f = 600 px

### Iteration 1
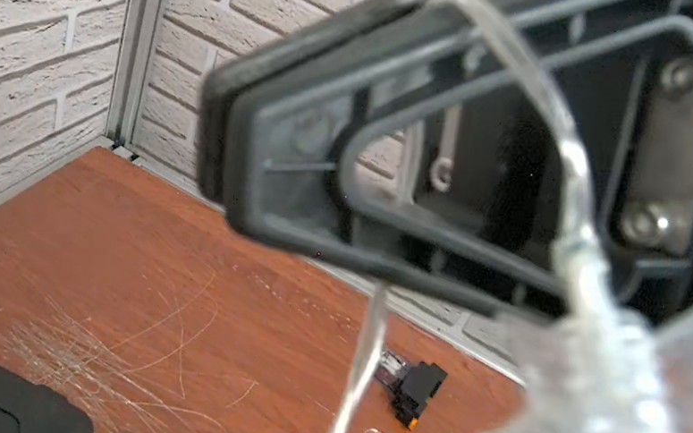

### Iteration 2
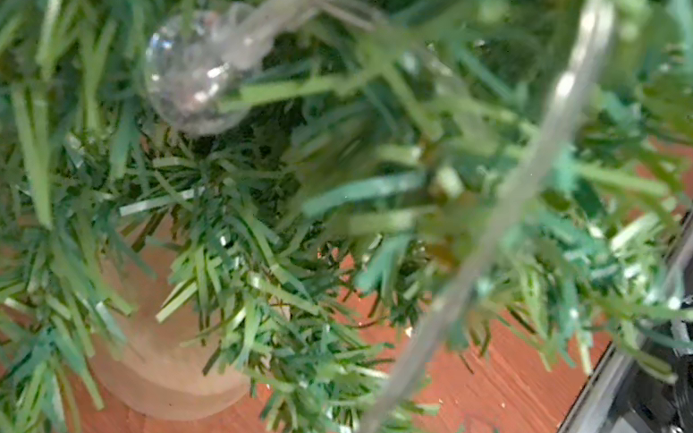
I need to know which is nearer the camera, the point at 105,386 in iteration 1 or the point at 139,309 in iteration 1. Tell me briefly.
The point at 105,386 in iteration 1, I think.

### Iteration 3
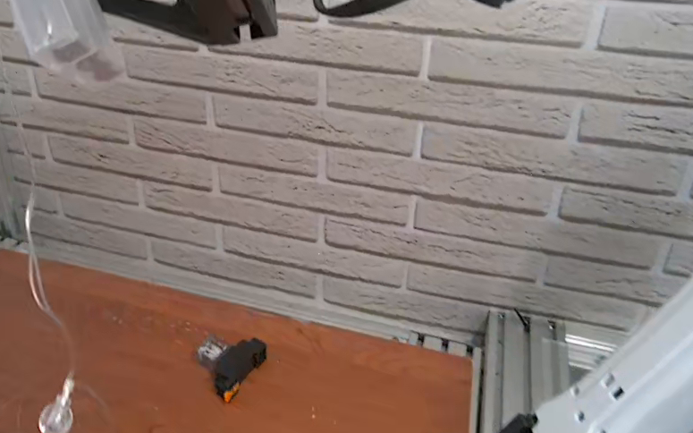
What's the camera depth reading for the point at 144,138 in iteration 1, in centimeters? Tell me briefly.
Approximately 79.8 centimeters.

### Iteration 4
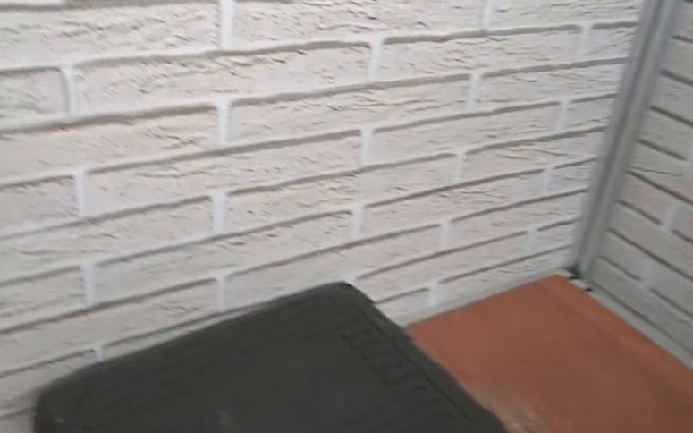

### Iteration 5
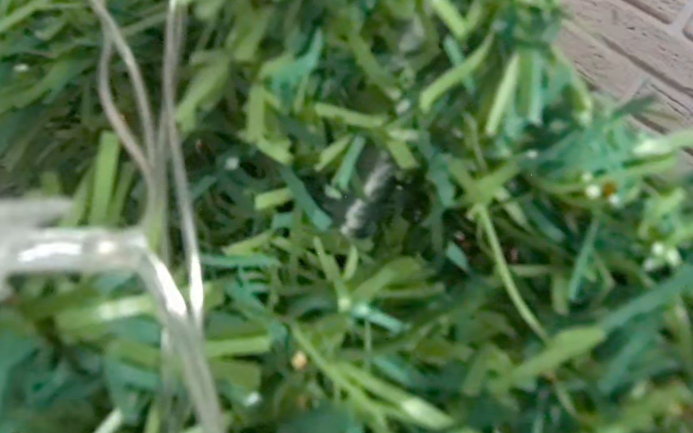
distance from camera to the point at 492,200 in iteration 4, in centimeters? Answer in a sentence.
It's about 83.1 centimeters away.
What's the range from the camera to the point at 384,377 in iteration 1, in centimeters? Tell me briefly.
61.3 centimeters or so.
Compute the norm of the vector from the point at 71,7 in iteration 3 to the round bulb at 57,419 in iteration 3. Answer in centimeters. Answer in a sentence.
My estimate is 50.3 centimeters.
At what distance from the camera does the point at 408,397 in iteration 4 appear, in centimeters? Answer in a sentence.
The camera is 59.3 centimeters from the point at 408,397 in iteration 4.
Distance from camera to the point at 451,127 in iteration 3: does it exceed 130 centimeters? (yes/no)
No.
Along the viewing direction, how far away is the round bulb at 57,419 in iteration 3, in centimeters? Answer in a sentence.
The camera is 61.4 centimeters from the round bulb at 57,419 in iteration 3.
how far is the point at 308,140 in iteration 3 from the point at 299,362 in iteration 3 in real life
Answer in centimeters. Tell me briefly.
Just about 24.4 centimeters.
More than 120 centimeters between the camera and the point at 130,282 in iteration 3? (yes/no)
No.
